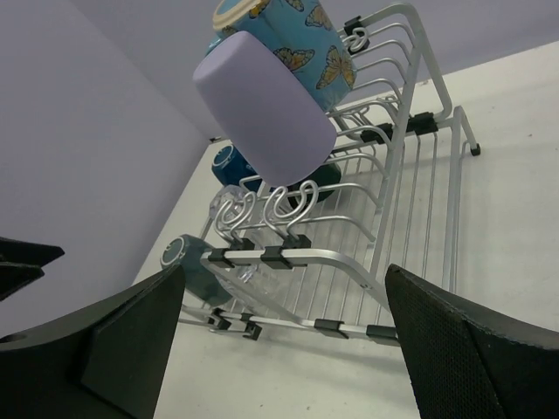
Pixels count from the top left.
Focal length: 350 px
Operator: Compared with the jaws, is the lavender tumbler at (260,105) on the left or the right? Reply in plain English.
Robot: Left!
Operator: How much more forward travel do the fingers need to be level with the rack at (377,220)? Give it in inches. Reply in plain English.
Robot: About 3.0 inches along the axis.
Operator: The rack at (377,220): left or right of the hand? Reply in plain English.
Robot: For the rack at (377,220), it's right.
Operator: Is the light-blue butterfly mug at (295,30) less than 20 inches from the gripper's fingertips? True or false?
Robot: true
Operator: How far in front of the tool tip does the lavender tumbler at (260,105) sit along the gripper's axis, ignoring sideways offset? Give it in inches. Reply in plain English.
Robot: 5.1 inches or so.
